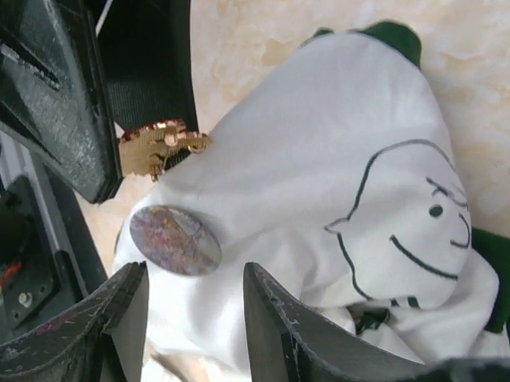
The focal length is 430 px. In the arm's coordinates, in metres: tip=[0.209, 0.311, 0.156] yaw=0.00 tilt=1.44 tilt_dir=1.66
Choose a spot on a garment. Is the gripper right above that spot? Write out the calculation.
Garment: pixel (323, 190)
Where the gripper would land: (330, 353)
Error right in the image ≈ 0.036 m
Error up in the image ≈ 0.049 m
Image right, in the arm's axes = (cos(yaw), sin(yaw)) = (cos(0.00), sin(0.00)) = (1.000, 0.000)
Image up, in the arm's axes = (-sin(yaw), cos(yaw)) = (0.000, 1.000)
Move = error right * image right + error up * image up = 0.036 * (1.000, 0.000) + 0.049 * (0.000, 1.000) = (0.036, 0.049) m
Target = tip + move = (0.209, 0.311) + (0.036, 0.049) = (0.245, 0.360) m
Distance to move = sqrt(0.036^2 + 0.049^2) = 0.061 m
Lined up (within 0.02 m)? 0.061 >= 0.02, so no
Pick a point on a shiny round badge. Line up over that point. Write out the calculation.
Shiny round badge: pixel (173, 239)
Where the gripper would land: (330, 353)
Error right in the image ≈ -0.019 m
Error up in the image ≈ 0.024 m
Image right, in the arm's axes = (cos(yaw), sin(yaw)) = (cos(0.00), sin(0.00)) = (1.000, 0.000)
Image up, in the arm's axes = (-sin(yaw), cos(yaw)) = (0.000, 1.000)
Move = error right * image right + error up * image up = -0.019 * (1.000, 0.000) + 0.024 * (0.000, 1.000) = (-0.019, 0.024) m
Target = tip + move = (0.209, 0.311) + (-0.019, 0.024) = (0.190, 0.335) m
Distance to move = sqrt((-0.019)^2 + 0.024^2) = 0.031 m
Lined up before moving (within 0.02 m)? 0.031 >= 0.02, so no
